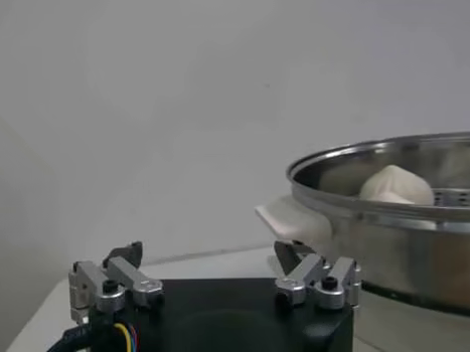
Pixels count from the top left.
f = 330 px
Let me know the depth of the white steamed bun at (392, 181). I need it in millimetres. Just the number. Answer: 384
